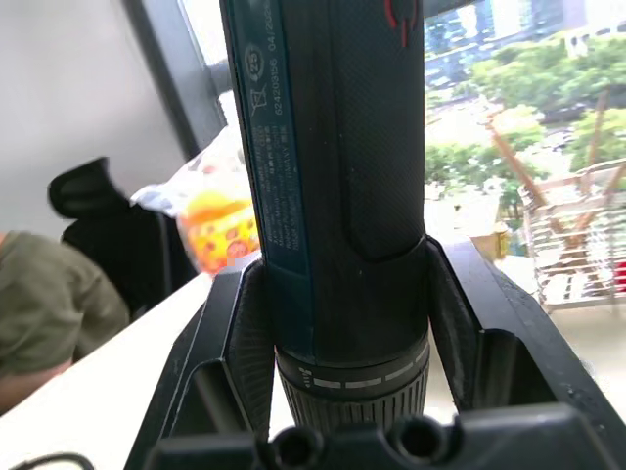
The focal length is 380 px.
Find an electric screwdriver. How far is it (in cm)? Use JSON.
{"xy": [327, 70], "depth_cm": 6.2}
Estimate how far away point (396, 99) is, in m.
0.067
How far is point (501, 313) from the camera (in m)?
0.063
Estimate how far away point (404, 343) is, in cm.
8.3
